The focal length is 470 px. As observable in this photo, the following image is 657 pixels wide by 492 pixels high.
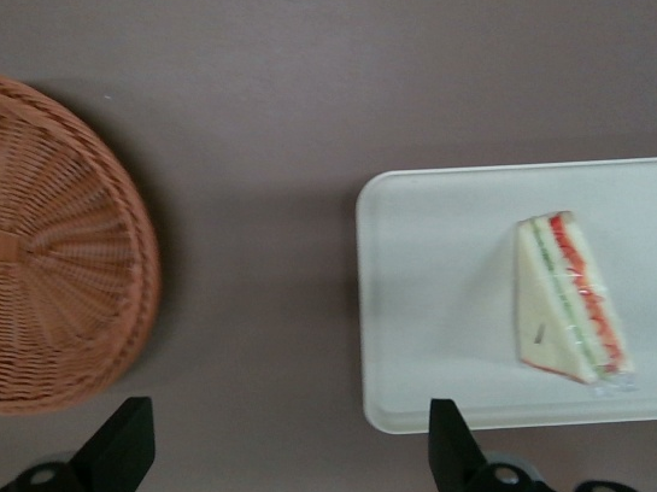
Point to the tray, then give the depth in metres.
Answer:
(447, 320), 0.448 metres

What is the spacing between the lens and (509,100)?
0.40 metres

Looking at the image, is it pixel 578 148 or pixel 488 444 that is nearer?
pixel 578 148

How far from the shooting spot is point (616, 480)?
1.635 ft

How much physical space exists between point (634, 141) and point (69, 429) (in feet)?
2.01

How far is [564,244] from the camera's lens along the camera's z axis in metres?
0.40

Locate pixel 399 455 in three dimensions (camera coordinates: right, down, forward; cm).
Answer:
(7.5, 22.2, 49.1)

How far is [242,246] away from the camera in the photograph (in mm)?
430

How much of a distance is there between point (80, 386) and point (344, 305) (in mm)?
246

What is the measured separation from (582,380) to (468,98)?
243 mm

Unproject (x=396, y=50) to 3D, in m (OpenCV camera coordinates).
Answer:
(0.055, -0.161, 0.385)

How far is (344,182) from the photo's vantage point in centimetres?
41.5

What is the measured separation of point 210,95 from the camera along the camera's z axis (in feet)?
1.29

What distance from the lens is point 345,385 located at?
46.9 centimetres

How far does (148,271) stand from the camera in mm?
374

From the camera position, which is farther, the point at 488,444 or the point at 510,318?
the point at 488,444

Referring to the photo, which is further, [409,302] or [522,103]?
[409,302]

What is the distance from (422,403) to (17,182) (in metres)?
0.43
